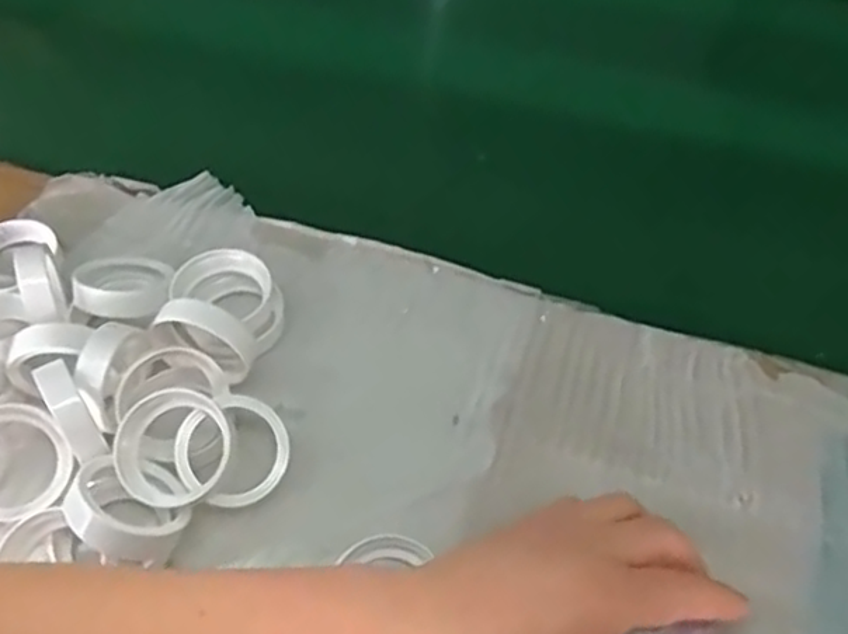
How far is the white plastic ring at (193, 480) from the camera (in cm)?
39.6
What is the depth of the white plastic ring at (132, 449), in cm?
38.4
